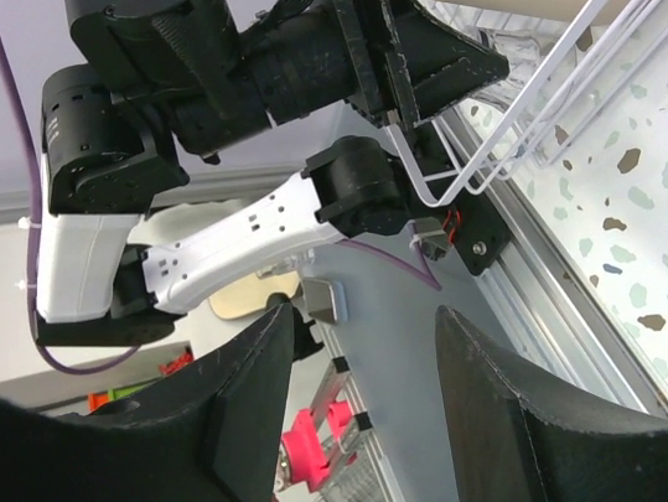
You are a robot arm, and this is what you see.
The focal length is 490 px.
Checking: how far is the spot at 402,455 from the spot at 181,193, in inches? Tell me briefly.

It comes to 20.5 inches.

Any idea how far the spot at 462,279 is from the spot at 268,289, in inches? Tell me briefly.

My estimate is 82.2 inches.

I want to know how far the spot at 402,455 is from the camera. I need it in inches. Tell me briefly.

Looks like 28.6 inches.

Of the two, the spot at 160,103 and the spot at 635,201, which one is farther back? Tell me briefly.

The spot at 635,201, it's more distant.

Answer this for the image: the spot at 605,342 closer to the camera than the spot at 462,279? Answer yes or no.

Yes

Can you tell me which is farther away, the spot at 181,193 or the spot at 268,289? Tell me briefly.

the spot at 268,289

how far is it the spot at 605,342 to the spot at 635,201
I need it in inches. Tell me briefly.

Roughly 4.5 inches in a straight line.

